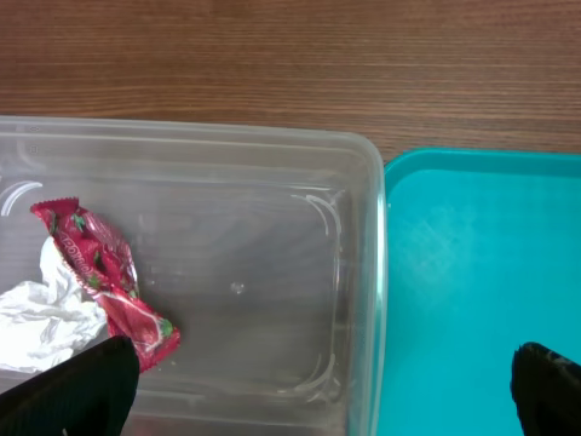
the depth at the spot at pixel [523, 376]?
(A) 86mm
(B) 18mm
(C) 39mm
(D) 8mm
A
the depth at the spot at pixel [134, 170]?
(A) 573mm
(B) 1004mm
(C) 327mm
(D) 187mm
C
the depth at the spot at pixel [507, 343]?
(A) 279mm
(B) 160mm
A
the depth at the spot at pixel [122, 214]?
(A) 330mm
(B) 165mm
A
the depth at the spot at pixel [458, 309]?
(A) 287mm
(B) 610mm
A
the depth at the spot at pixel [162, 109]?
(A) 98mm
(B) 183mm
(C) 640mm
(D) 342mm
D
